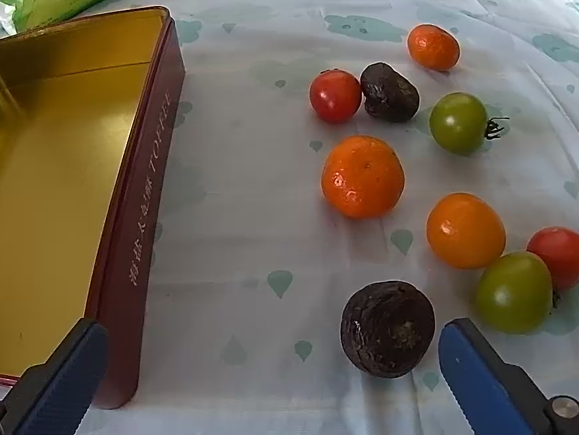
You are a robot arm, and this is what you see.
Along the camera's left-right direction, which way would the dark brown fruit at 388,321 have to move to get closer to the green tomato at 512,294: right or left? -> right
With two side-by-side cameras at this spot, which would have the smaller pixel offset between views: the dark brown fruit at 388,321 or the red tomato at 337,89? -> the red tomato
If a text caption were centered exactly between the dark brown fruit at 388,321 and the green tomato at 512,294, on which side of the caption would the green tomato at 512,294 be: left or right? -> right
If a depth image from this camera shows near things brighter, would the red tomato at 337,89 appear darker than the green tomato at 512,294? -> yes
